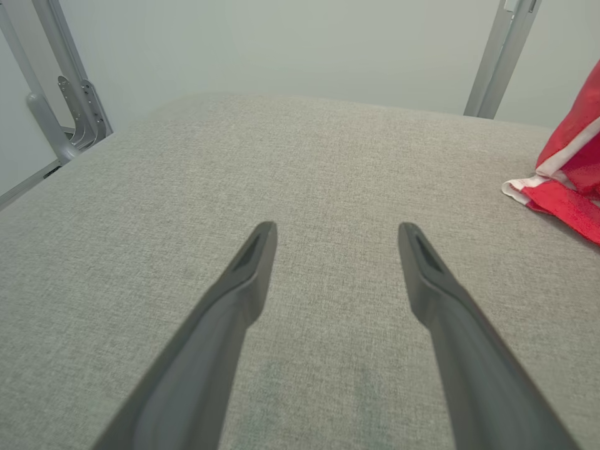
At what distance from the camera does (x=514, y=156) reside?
289 mm

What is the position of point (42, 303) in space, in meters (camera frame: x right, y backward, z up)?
(-0.153, -0.190, -0.047)

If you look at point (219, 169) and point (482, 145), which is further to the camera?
point (482, 145)

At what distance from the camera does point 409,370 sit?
153 millimetres

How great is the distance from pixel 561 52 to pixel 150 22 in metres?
0.886

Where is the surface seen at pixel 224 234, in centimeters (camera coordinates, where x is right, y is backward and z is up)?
(-5.3, -22.1, -0.6)

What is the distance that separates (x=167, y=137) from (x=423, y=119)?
30.0 cm

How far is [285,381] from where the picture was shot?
0.155 m

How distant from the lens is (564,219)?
20.6 cm

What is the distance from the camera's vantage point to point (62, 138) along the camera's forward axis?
79.9 cm

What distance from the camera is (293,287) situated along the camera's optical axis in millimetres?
188

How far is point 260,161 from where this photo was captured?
28.6cm

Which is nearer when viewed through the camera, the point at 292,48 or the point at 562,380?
the point at 562,380

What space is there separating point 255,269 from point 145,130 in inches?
13.36

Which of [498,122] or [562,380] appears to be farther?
[498,122]

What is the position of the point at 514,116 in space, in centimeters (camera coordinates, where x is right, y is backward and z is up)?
(48.9, -64.5, 24.9)

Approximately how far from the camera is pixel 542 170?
0.783 feet

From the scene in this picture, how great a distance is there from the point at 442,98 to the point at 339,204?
577 millimetres

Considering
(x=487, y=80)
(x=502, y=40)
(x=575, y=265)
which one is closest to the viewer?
(x=575, y=265)

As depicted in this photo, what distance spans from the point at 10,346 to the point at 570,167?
40.2 centimetres

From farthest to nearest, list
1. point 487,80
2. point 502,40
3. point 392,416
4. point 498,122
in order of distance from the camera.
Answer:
point 487,80
point 502,40
point 498,122
point 392,416

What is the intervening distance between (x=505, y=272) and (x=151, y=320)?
218mm

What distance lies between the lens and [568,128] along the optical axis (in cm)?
21.6
